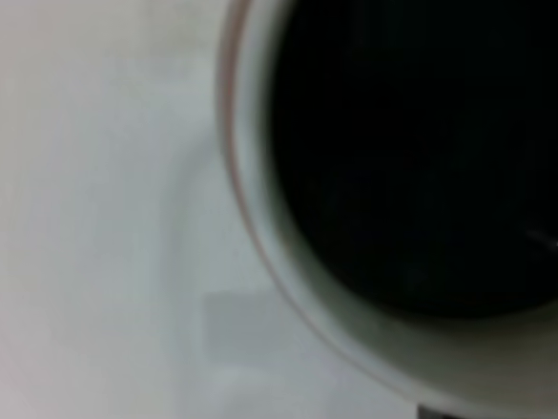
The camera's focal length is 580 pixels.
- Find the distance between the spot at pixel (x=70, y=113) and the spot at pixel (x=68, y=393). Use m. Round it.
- roughly 0.09 m
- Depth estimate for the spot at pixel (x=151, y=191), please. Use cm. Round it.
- The spot at pixel (x=151, y=191) sits about 17 cm away.
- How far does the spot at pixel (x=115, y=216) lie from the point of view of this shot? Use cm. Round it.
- Estimated at 17 cm.
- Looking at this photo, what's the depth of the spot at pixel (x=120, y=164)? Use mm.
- Its depth is about 166 mm.
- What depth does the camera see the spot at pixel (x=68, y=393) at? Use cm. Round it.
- Looks like 18 cm.
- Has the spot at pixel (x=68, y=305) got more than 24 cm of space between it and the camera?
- no
